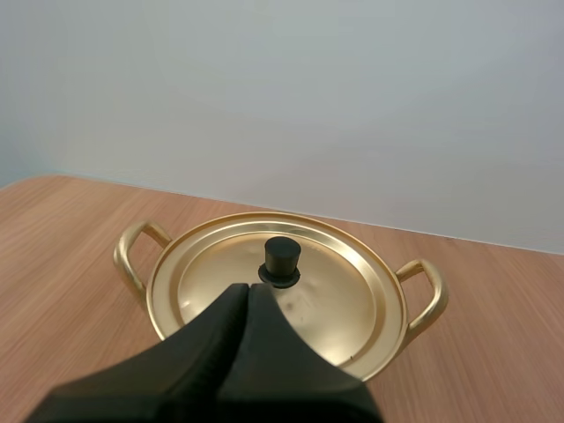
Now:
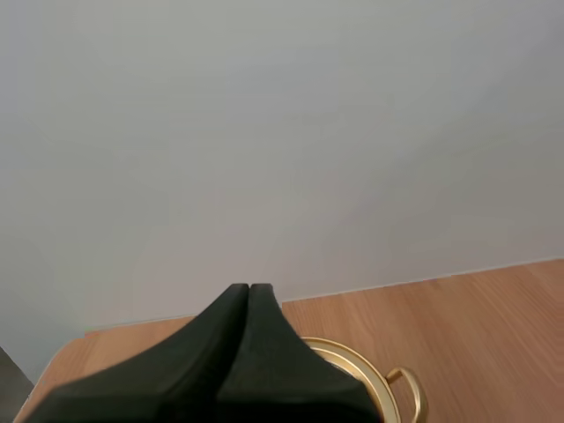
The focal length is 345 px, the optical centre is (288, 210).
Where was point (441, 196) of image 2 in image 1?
[494, 138]
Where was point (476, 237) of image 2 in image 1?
[512, 203]
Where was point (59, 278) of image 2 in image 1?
[47, 93]
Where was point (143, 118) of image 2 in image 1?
out of view
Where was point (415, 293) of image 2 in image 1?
[427, 243]
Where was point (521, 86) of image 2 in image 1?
out of view
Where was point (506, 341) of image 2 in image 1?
[521, 309]
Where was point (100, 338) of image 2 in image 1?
[70, 184]
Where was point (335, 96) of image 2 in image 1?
out of view
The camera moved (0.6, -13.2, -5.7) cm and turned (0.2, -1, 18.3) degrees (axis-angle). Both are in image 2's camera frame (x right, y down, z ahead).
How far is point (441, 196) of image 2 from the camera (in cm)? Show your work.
Same point in image 1: (494, 138)
Lens distortion: small
Without the rotation = (494, 138) rotated by (-0.2, 1, -18.3) degrees = (469, 76)
Parallax in y = 76 - 196 = -120 px
Pixels from centre = 76 - 210 = -134 px
Depth = (focal length × move down - pixels from centre × move ahead) / parallax = (345 × (-13.2) - (-134) × (-5.7)) / (-120) = (-4554 - 763.8) / (-120) = -5317.8 / (-120) = 44.3 cm
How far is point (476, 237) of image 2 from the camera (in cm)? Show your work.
Same point in image 1: (512, 203)
Lens distortion: small
Without the rotation = (512, 203) rotated by (-0.2, 1, -18.3) degrees = (507, 132)
Parallax in y = 132 - 237 = -105 px
Pixels from centre = 132 - 210 = -78 px
Depth = (focal length × move down - pixels from centre × move ahead) / parallax = (345 × (-13.2) - (-78) × (-5.7)) / (-105) = (-4554 - 444.6) / (-105) = -4998.6 / (-105) = 47.6 cm
